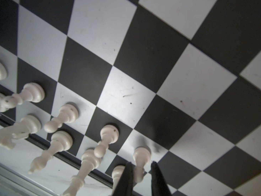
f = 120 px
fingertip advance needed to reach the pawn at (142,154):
0.4 in
